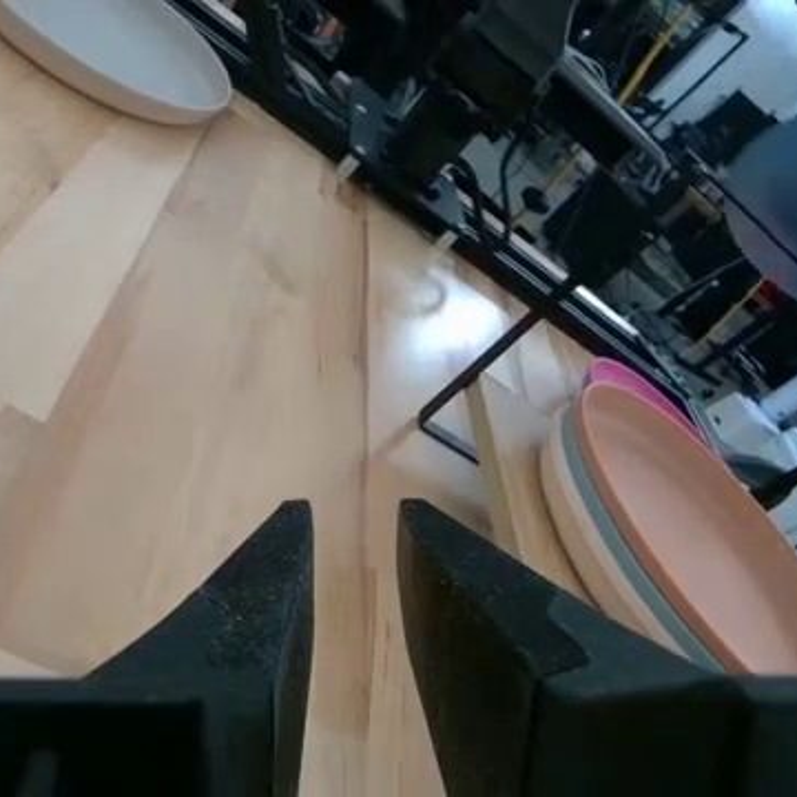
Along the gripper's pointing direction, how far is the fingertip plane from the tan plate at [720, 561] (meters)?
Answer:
0.200
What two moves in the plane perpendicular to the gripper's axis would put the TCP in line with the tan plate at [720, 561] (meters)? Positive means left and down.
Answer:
(-0.195, 0.136)
